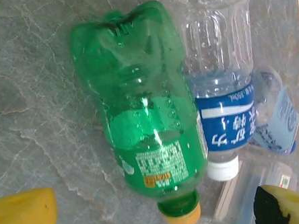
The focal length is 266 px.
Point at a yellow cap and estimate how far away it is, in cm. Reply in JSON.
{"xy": [184, 219], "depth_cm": 19.1}
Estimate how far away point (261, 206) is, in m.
0.087
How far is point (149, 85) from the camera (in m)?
0.134
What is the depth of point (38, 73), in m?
0.147
